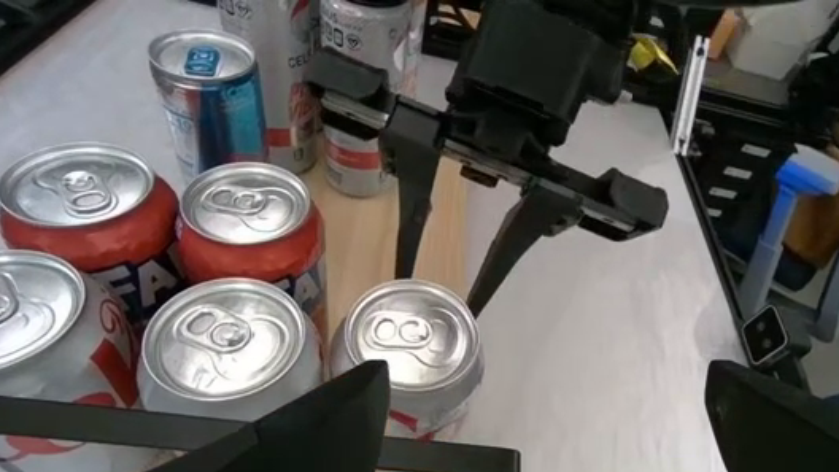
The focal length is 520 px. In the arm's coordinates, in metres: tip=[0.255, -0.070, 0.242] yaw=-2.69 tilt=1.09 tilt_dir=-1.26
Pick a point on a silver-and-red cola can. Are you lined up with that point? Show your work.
Silver-and-red cola can: at (59, 342)
Where the gripper would land if it went straight down: below the picture
Error right in the picture ≈ -0.143 m
Error up in the picture ≈ 0.045 m
Picture right, in the arm's axes = (cos(yaw), sin(yaw)) = (cos(-2.69), sin(-2.69)) = (-0.900, -0.436)
Picture up, in the arm's axes = (-sin(yaw), cos(yaw)) = (0.436, -0.900)
Move = error right * picture right + error up * picture up = -0.143 * (-0.900, -0.436) + 0.045 * (0.436, -0.900) = (0.148, 0.022) m
New position = tip + move = (0.255, -0.070) + (0.148, 0.022) = (0.403, -0.048) m
Distance to move = sqrt(0.148^2 + 0.022^2) = 0.150 m
Lined up (within 0.02 m)? 0.150 >= 0.02, so no
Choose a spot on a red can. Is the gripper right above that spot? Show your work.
Red can: at (88, 204)
Where the gripper would land if it went straight down: below the picture
Error right in the picture ≈ -0.165 m
Error up in the picture ≈ 0.110 m
Picture right, in the arm's axes = (cos(yaw), sin(yaw)) = (cos(-2.69), sin(-2.69)) = (-0.900, -0.436)
Picture up, in the arm's axes = (-sin(yaw), cos(yaw)) = (0.436, -0.900)
Move = error right * picture right + error up * picture up = -0.165 * (-0.900, -0.436) + 0.110 * (0.436, -0.900) = (0.196, -0.027) m
New position = tip + move = (0.255, -0.070) + (0.196, -0.027) = (0.451, -0.097) m
Distance to move = sqrt(0.196^2 + (-0.027)^2) = 0.198 m
Lined up (within 0.02 m)? 0.198 >= 0.02, so no
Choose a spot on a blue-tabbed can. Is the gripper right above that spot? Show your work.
Blue-tabbed can: at (204, 70)
Where the gripper would land if it went straight down: below the picture
Error right in the picture ≈ -0.150 m
Error up in the picture ≈ 0.204 m
Picture right, in the arm's axes = (cos(yaw), sin(yaw)) = (cos(-2.69), sin(-2.69)) = (-0.900, -0.436)
Picture up, in the arm's axes = (-sin(yaw), cos(yaw)) = (0.436, -0.900)
Move = error right * picture right + error up * picture up = -0.150 * (-0.900, -0.436) + 0.204 * (0.436, -0.900) = (0.224, -0.118) m
New position = tip + move = (0.255, -0.070) + (0.224, -0.118) = (0.479, -0.188) m
Distance to move = sqrt(0.224^2 + (-0.118)^2) = 0.253 m
Lined up (within 0.02 m)? 0.253 >= 0.02, so no
